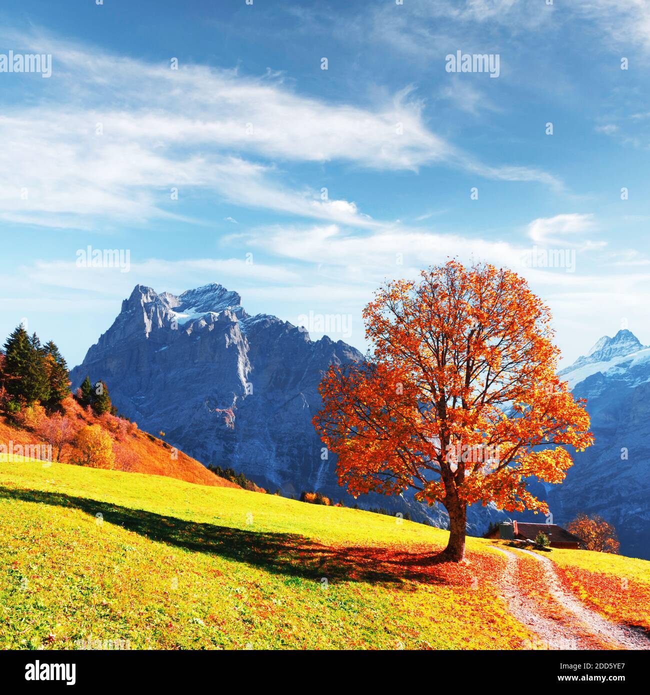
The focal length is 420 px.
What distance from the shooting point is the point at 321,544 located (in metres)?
29.3

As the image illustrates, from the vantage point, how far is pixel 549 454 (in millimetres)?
25156

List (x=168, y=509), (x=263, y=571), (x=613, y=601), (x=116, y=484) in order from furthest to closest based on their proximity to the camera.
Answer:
(x=116, y=484)
(x=168, y=509)
(x=613, y=601)
(x=263, y=571)

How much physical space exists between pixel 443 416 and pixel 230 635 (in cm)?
1781

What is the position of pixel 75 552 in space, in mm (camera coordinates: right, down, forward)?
(-9348, 7664, 15875)

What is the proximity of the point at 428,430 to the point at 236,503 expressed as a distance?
37727 mm

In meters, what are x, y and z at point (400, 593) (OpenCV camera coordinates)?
(3.59, 11.68, 20.11)

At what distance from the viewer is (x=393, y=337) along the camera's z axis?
1115 inches

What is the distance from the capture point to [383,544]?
111 feet

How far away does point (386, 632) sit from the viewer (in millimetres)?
15531

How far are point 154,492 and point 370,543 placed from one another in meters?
27.4

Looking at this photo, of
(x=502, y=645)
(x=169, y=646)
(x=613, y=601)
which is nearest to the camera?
(x=169, y=646)

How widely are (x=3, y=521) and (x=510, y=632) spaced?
21.6 meters

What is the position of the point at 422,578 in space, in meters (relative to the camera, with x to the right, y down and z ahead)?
(5.39, 12.76, 23.41)

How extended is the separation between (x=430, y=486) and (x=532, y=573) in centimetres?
1466

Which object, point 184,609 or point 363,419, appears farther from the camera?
point 363,419

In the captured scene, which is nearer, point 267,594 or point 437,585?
point 267,594

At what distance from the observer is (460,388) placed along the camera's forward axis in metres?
25.6

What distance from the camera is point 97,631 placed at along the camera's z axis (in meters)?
11.2

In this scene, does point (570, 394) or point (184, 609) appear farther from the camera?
point (570, 394)

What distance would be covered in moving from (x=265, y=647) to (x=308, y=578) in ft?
25.9

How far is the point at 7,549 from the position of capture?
14766mm
